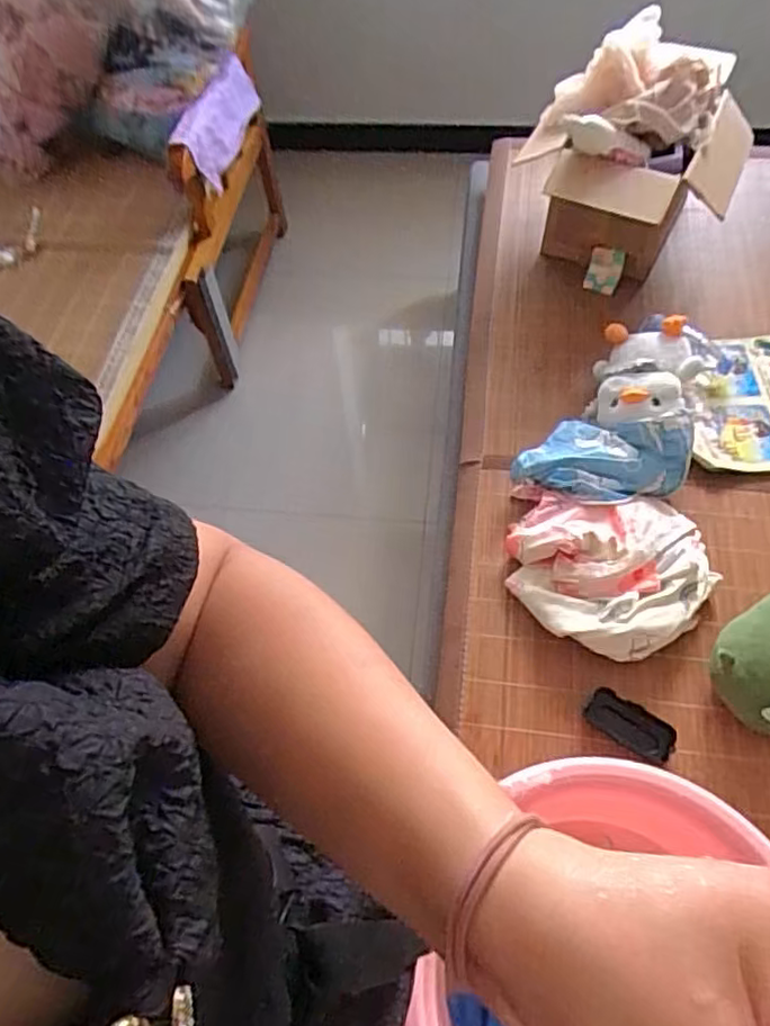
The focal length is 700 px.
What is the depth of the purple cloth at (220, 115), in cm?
157.1
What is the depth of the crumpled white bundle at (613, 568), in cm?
98.2
